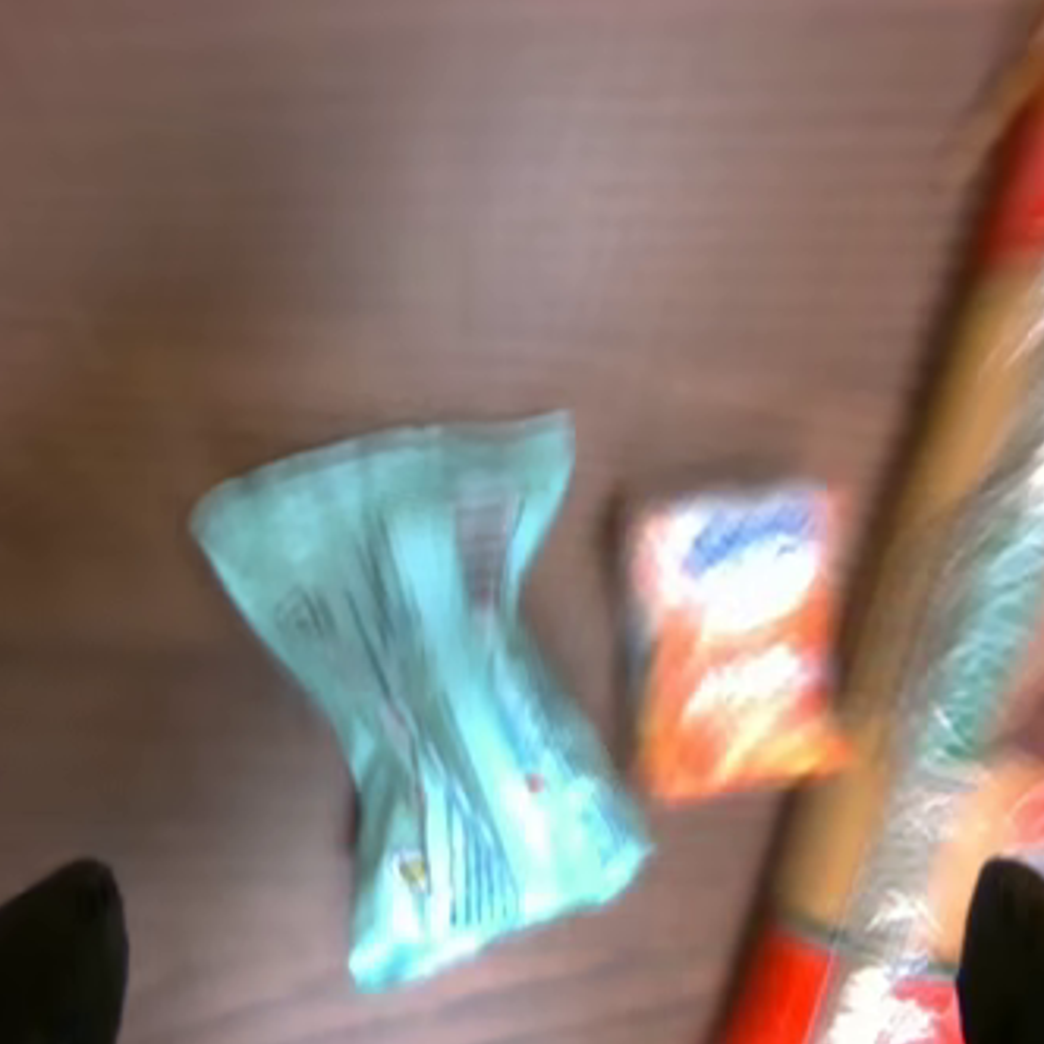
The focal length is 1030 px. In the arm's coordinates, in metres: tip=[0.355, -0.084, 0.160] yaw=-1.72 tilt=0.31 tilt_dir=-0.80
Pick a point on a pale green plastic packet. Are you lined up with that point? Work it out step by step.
Pale green plastic packet: pixel (375, 536)
Spot straight below the gripper: (404, 575)
Offset right in the image: about -0.006 m
Offset up in the image: about 0.008 m
Image right, in the arm's axes = (cos(yaw), sin(yaw)) = (cos(-1.72), sin(-1.72)) = (-0.149, -0.989)
Image up, in the arm's axes = (-sin(yaw), cos(yaw)) = (0.989, -0.149)
Move = offset right * image right + offset up * image up = -0.006 * (-0.149, -0.989) + 0.008 * (0.989, -0.149) = (0.009, 0.005) m
New position = tip + move = (0.355, -0.084) + (0.009, 0.005) = (0.364, -0.079) m
Length of the move = sqrt(0.009^2 + 0.005^2) = 0.010 m
Lined up (within 0.02 m)? 0.010 < 0.02, so yes
